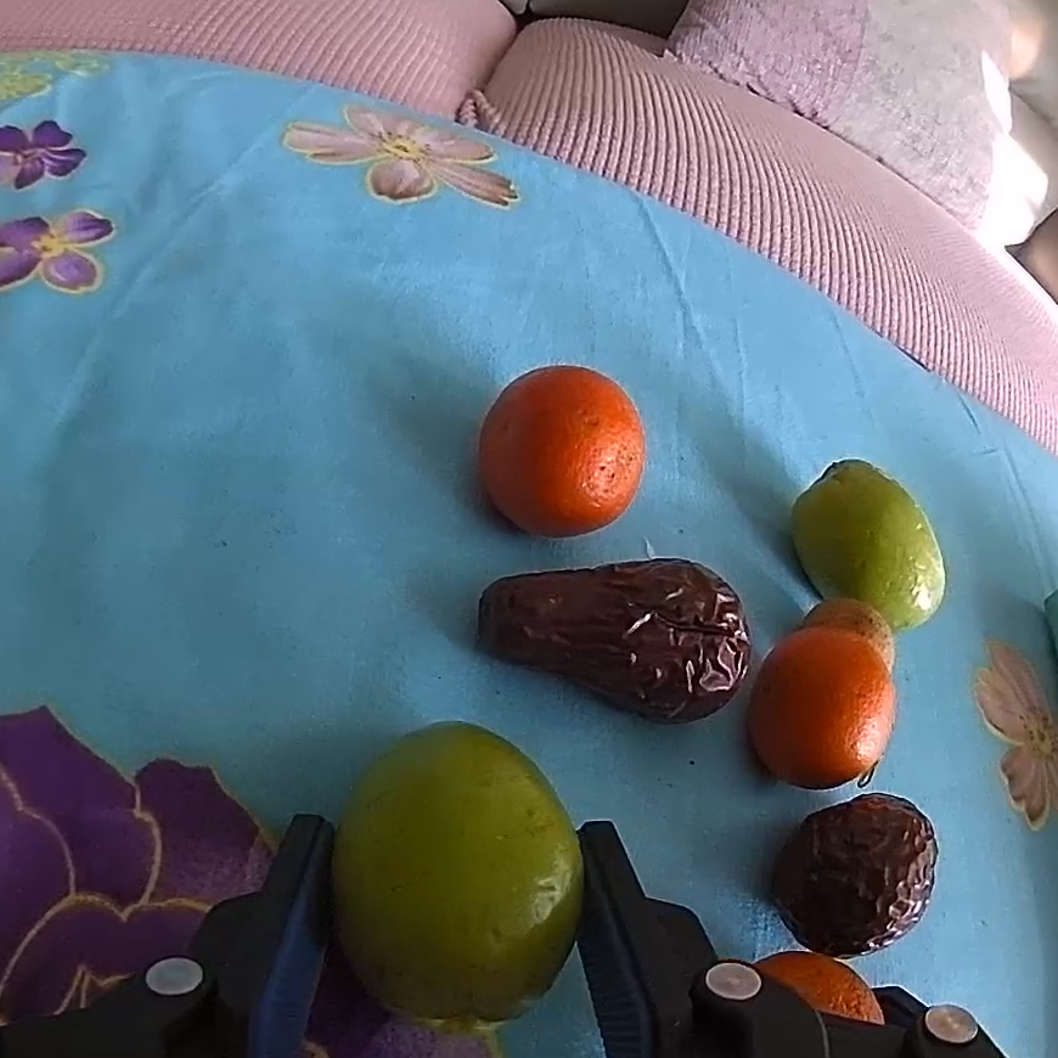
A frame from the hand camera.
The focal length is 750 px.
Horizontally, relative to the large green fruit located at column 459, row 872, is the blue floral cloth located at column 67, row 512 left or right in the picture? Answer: left
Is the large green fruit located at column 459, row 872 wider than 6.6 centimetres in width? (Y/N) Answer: N
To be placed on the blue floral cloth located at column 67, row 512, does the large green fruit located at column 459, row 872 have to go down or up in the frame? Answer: up
